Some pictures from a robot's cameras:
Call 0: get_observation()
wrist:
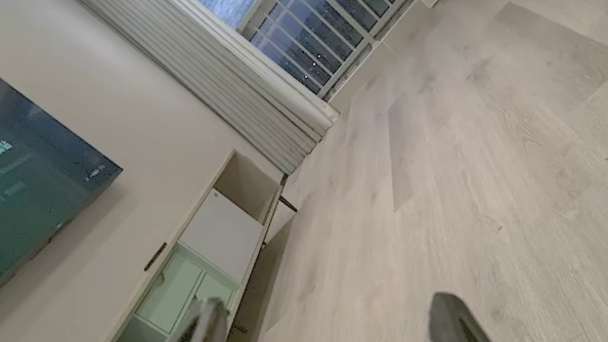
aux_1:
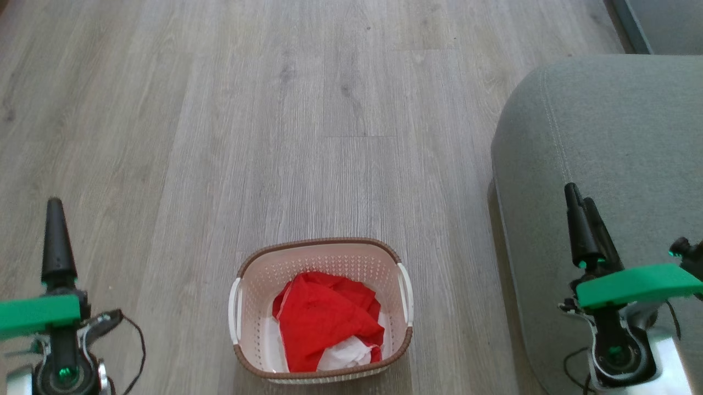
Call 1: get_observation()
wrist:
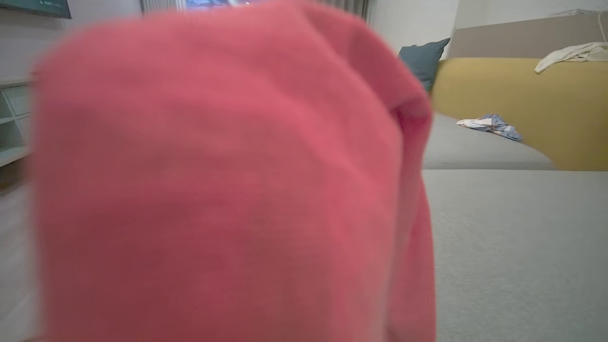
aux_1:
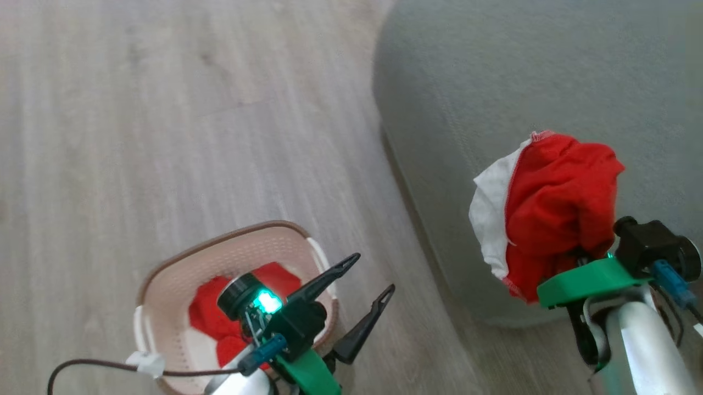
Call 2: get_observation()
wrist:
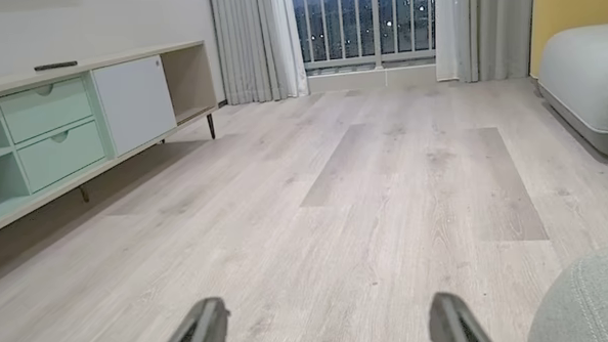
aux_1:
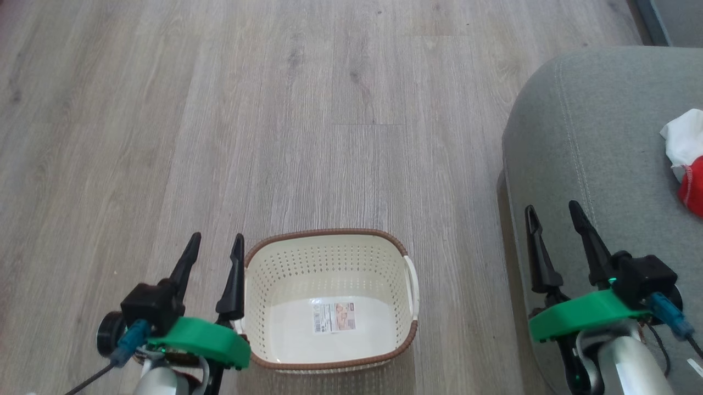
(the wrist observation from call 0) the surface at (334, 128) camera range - 365 cm
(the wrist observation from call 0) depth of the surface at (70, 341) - 175 cm
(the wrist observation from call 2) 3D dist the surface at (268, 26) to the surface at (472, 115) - 176 cm
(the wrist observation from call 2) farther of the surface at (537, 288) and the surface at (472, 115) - the surface at (472, 115)
